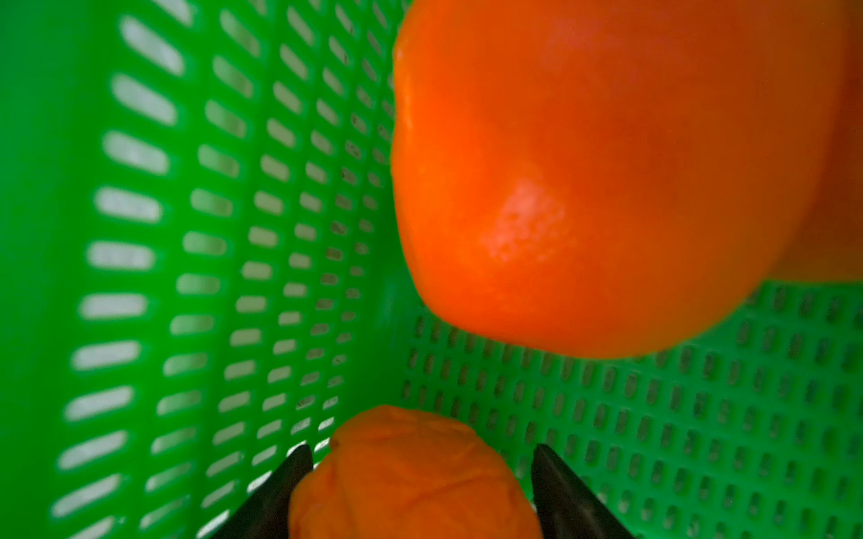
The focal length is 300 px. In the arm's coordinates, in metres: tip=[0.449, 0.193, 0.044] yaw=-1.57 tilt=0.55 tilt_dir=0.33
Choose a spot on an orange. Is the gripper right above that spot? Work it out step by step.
Orange: at (409, 476)
Where the gripper would land: (420, 458)
Gap right in the image ≈ 0.001 m
Gap up in the image ≈ 0.005 m (measured in the arm's xy plane; from this camera angle, the point appears below the landing spot)
Image right, in the arm's axes = (cos(yaw), sin(yaw)) = (cos(-1.57), sin(-1.57)) = (0.001, -1.000)
Image up, in the arm's axes = (-sin(yaw), cos(yaw)) = (1.000, 0.001)
Move = gap right · image right + gap up · image up = 0.001 · (0.001, -1.000) + 0.005 · (1.000, 0.001) = (0.005, -0.001) m
New position = tip + move = (0.449, 0.193) + (0.005, -0.001) = (0.454, 0.192) m
Distance to move = √(0.005² + (-0.001)²) = 0.005 m
Lined up (within 0.02 m)? 0.005 < 0.02, so yes
